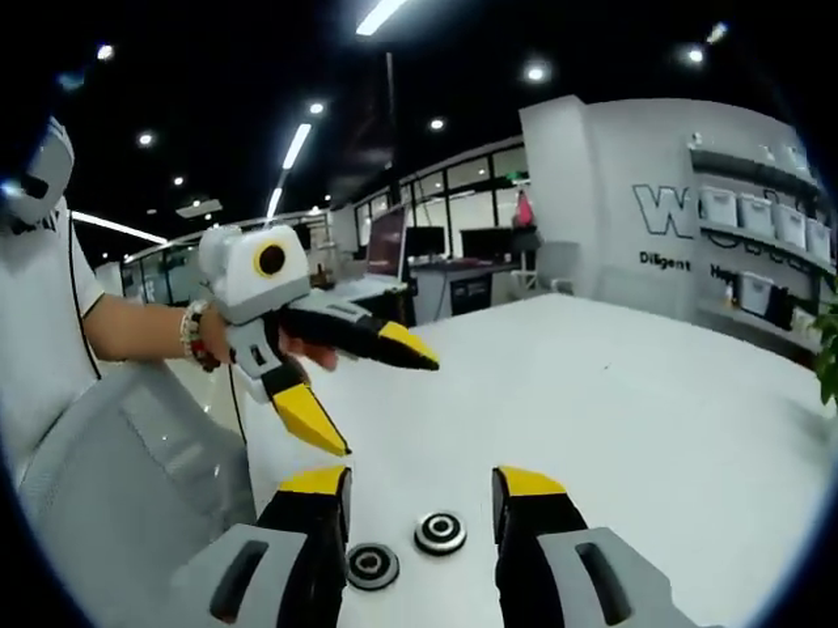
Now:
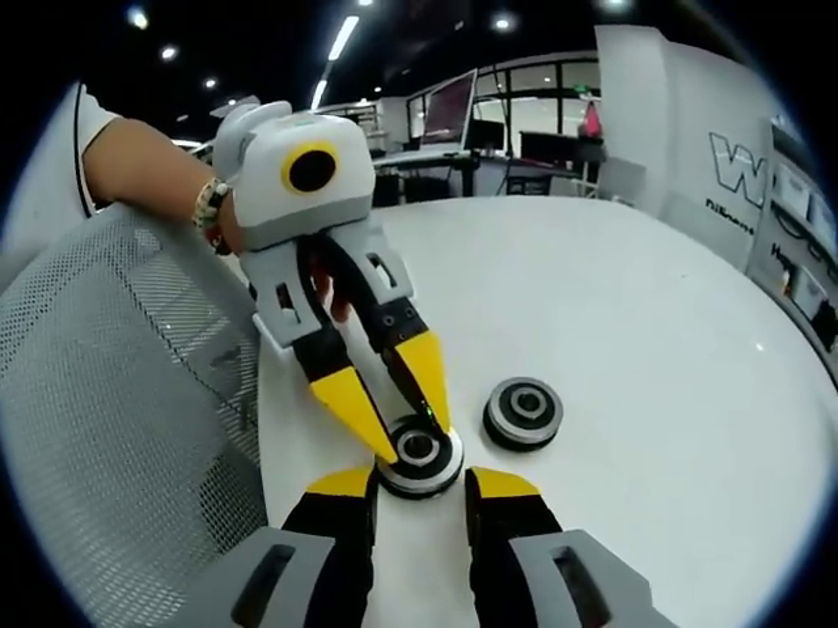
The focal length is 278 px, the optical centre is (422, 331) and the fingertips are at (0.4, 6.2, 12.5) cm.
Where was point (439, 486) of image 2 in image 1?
[386, 582]
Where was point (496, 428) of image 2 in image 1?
[423, 544]
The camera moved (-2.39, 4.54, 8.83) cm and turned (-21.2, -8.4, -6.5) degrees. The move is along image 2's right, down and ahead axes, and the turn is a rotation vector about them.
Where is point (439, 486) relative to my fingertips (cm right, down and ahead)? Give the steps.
In image 1: (386, 582)
Lens distortion: too large to triangulate
Depth by eye ≈ 11.1 cm
Right of the camera ≈ 0.8 cm
Down from the camera ≈ 7.0 cm
Offset = (right, down, depth) - fingertips = (0.8, 7.0, 11.1) - (0.4, 6.2, 12.5) = (0.4, 0.8, -1.4) cm
Is that point where the fingertips would close? yes
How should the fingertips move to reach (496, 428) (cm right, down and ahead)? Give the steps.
In image 1: (423, 544)
Lens distortion: too large to triangulate
Depth by eye ≈ 13.2 cm
Right of the camera ≈ 3.8 cm
Down from the camera ≈ 4.9 cm
Offset = (right, down, depth) - fingertips = (3.8, 4.9, 13.2) - (0.4, 6.2, 12.5) = (3.4, -1.3, 0.7) cm
Is that point where the fingertips would close? maybe
